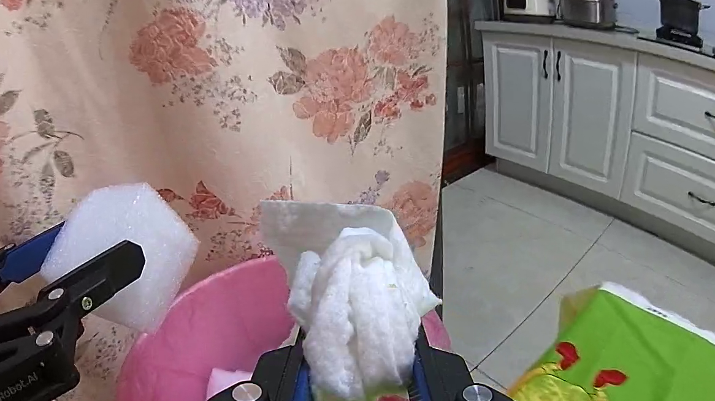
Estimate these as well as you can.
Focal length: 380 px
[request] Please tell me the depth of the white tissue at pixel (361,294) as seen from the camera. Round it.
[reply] I'd estimate 10 cm.
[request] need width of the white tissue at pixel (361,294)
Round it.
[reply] Looks like 4 cm.
